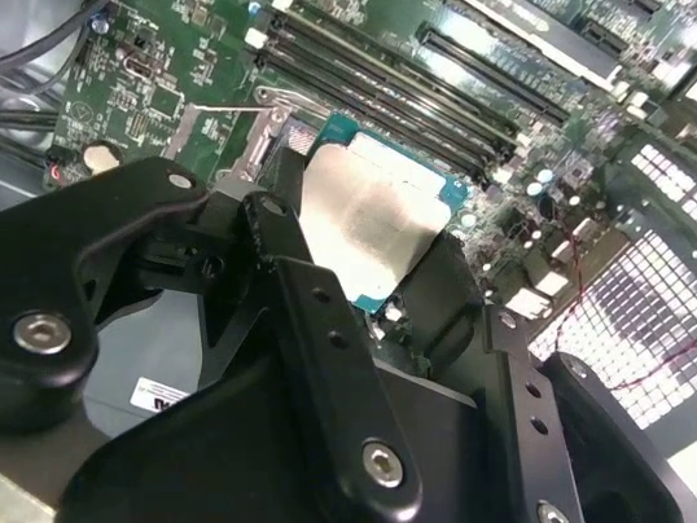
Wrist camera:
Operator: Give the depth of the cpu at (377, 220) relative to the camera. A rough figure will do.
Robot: The camera is 14 centimeters from the cpu at (377, 220).
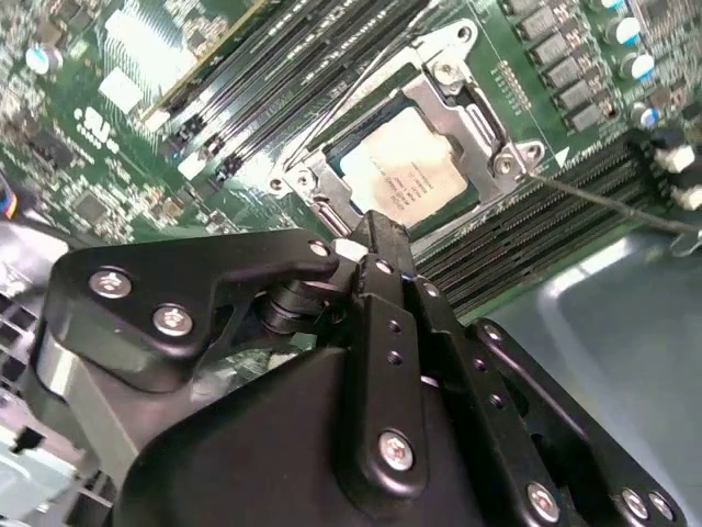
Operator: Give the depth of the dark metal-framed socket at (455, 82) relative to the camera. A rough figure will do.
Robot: The camera is 17 centimeters from the dark metal-framed socket at (455, 82).
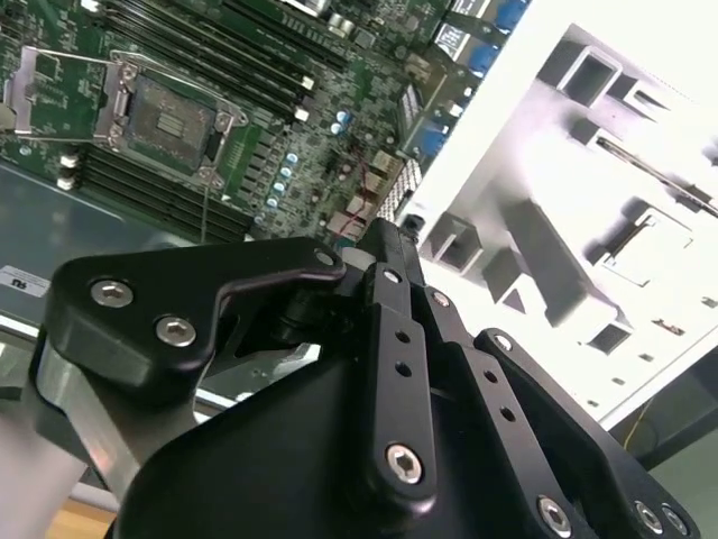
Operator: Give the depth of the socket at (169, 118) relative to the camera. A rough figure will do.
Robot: The camera is 33 centimeters from the socket at (169, 118).
